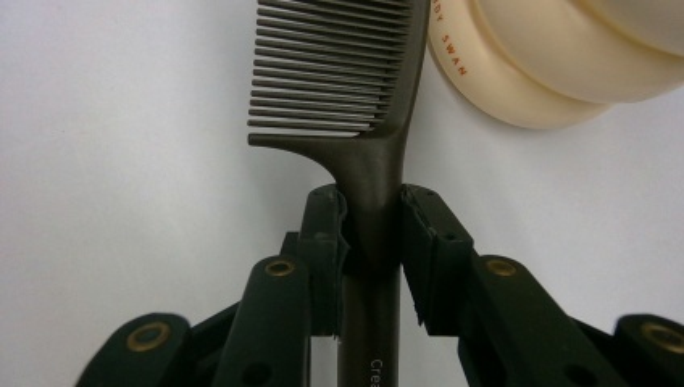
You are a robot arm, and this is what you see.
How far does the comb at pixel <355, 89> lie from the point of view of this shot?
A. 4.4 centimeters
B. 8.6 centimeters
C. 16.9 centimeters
B. 8.6 centimeters

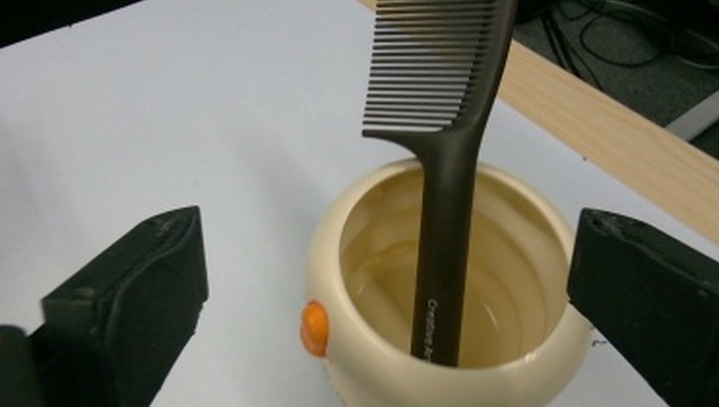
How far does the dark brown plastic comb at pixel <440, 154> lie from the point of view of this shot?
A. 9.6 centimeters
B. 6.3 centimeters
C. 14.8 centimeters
C. 14.8 centimeters

